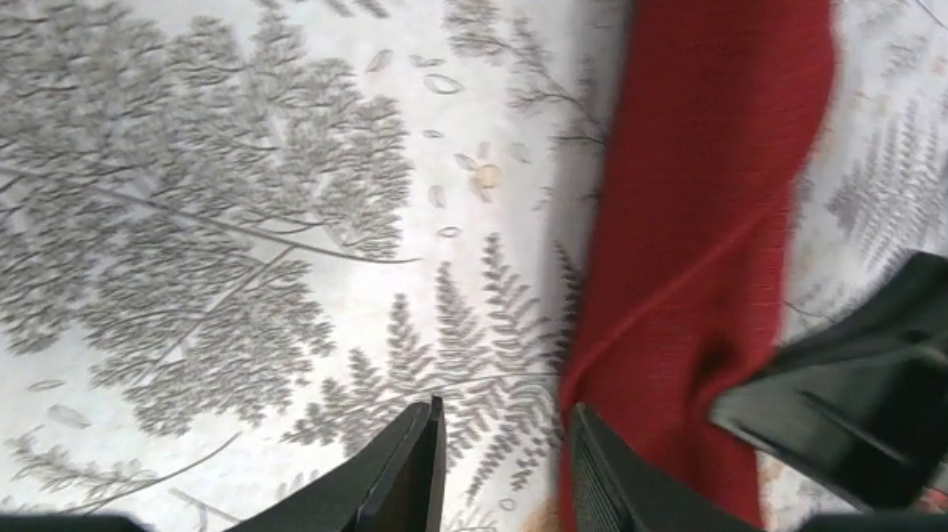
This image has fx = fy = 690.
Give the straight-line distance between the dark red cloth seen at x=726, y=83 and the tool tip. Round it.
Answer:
About 0.13m straight-line.
